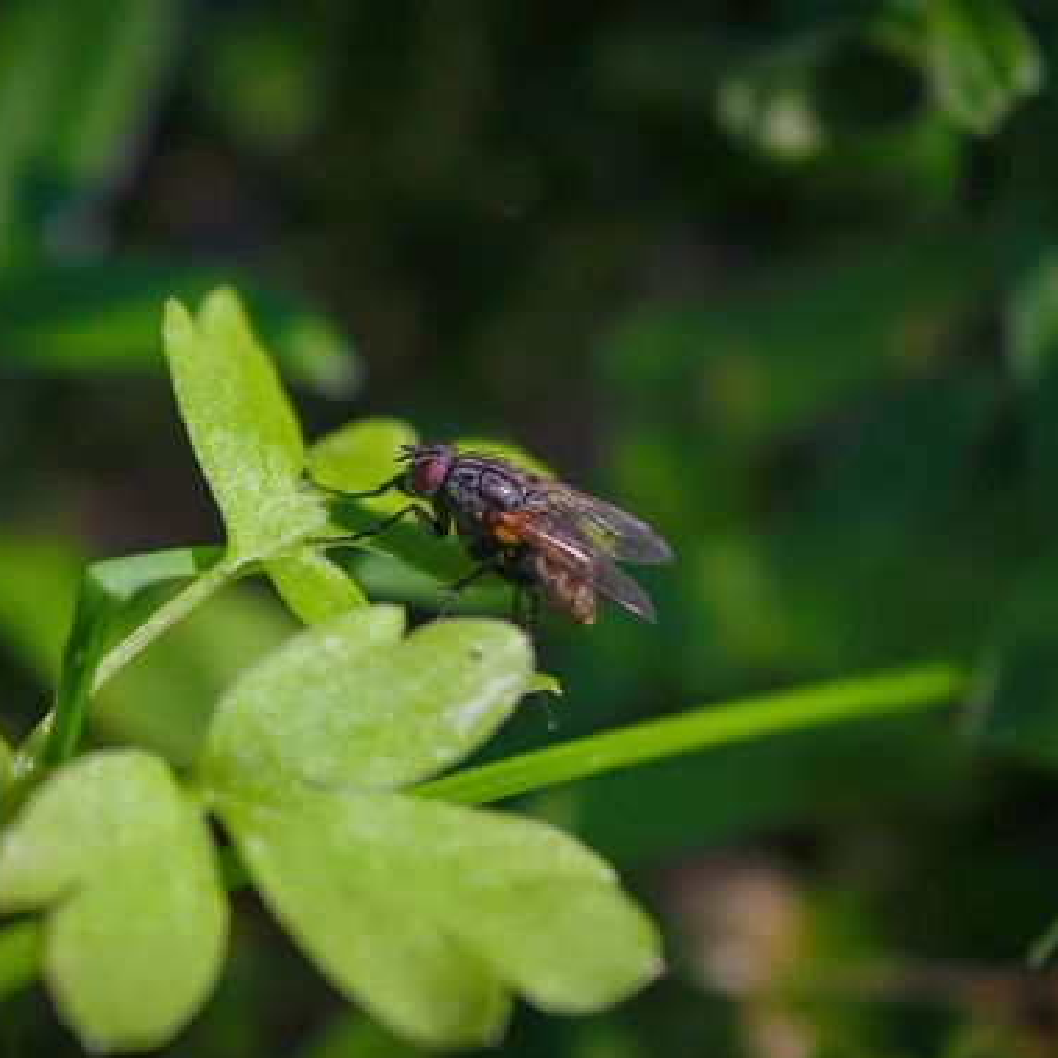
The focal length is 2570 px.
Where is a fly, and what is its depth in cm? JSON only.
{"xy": [524, 533], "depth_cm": 9.3}
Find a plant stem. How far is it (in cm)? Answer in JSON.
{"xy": [703, 730], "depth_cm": 8.5}
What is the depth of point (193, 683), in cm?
12.3
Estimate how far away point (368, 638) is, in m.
0.07
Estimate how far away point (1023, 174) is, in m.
0.12
